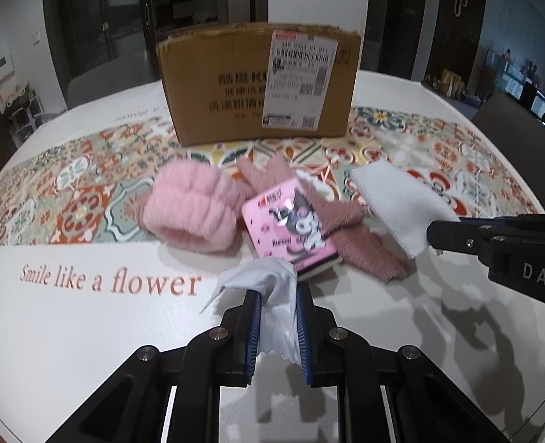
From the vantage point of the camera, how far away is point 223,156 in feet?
0.942

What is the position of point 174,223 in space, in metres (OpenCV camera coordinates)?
(-0.068, 0.001, 0.156)

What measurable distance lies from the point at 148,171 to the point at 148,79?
21.23 inches

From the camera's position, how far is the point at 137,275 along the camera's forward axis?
0.184m

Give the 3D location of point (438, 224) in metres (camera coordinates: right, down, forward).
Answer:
(0.103, 0.001, 0.122)

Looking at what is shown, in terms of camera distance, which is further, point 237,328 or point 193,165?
point 193,165

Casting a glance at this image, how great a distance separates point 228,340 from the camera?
0.232ft

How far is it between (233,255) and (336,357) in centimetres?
14.3

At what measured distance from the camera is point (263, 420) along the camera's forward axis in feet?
0.380

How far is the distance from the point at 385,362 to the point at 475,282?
0.199 metres

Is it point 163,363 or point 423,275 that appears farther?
point 423,275

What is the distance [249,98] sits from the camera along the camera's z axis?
0.257m

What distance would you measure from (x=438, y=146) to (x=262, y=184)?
0.325 meters

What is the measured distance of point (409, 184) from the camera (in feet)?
0.467

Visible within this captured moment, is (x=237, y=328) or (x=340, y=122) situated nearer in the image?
(x=237, y=328)

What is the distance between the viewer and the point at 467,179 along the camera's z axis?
271 mm

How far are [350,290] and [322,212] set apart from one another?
0.068 metres

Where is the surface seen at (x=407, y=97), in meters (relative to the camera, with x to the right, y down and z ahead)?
(0.330, -0.309, 0.466)

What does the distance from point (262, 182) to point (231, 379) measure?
182 millimetres

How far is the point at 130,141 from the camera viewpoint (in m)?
0.334

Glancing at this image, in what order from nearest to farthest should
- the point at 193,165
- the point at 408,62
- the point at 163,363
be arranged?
the point at 163,363 → the point at 193,165 → the point at 408,62

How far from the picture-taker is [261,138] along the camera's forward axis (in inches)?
12.16

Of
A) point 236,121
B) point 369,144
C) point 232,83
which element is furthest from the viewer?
point 369,144
